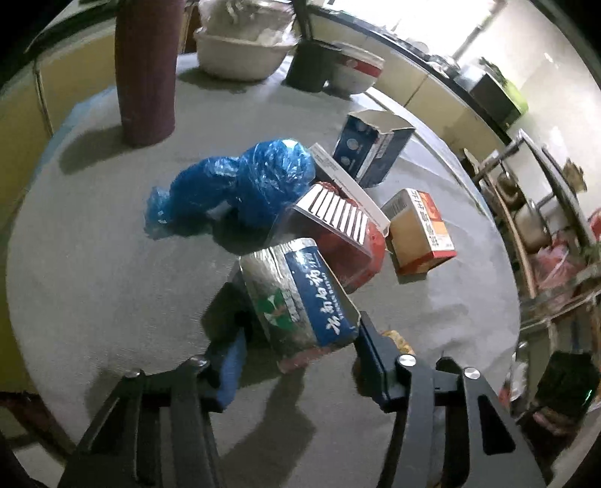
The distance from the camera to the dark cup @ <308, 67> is 32.0 cm.
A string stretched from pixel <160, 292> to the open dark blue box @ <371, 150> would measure 21.8 cm.
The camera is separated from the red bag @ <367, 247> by 12.2 cm.
